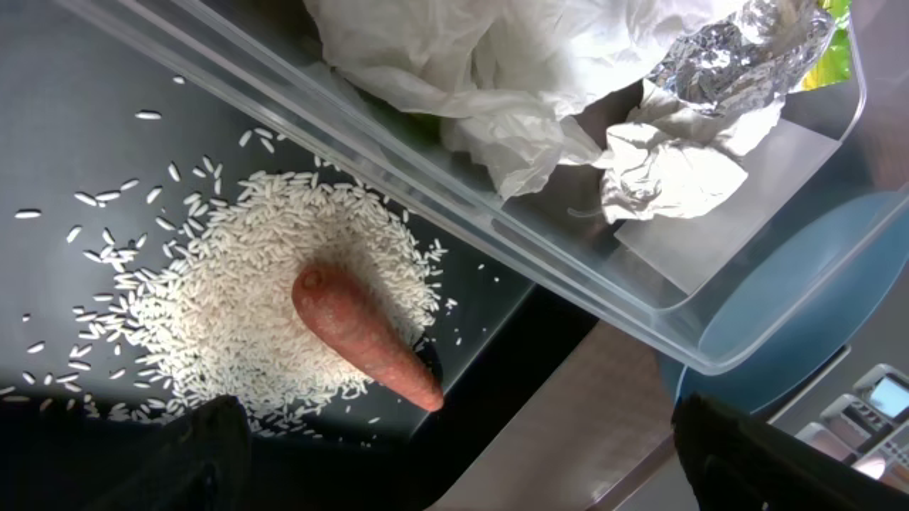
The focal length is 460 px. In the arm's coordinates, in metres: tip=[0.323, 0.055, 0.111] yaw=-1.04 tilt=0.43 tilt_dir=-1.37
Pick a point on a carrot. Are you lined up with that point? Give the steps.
Carrot: pixel (338, 312)
Where the gripper would land: (339, 187)
Offset right in the image ≈ -0.011 m
Offset up in the image ≈ -0.039 m
Image right, in the arm's axes = (cos(yaw), sin(yaw)) = (cos(-1.04), sin(-1.04)) = (0.506, -0.862)
Image up, in the arm's axes = (-sin(yaw), cos(yaw)) = (0.862, 0.506)
Move = offset right × image right + offset up × image up = -0.011 × (0.506, -0.862) + (-0.039) × (0.862, 0.506) = (-0.039, -0.010) m
New position = tip + move = (0.323, 0.055) + (-0.039, -0.010) = (0.284, 0.045) m
Length of the move = √((-0.039)² + (-0.010)²) = 0.040 m
Lined up (within 0.02 m)? 0.040 ≥ 0.02, so no
